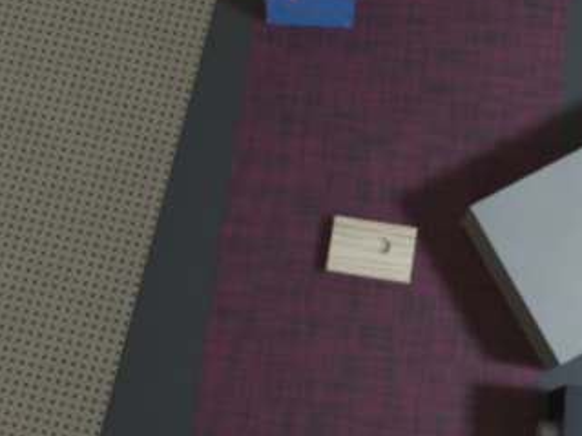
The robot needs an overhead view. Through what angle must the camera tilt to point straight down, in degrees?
13

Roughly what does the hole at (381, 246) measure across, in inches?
0.7

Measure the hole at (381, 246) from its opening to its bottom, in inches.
0.2

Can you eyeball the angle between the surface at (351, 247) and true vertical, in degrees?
90

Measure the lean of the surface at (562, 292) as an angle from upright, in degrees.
90

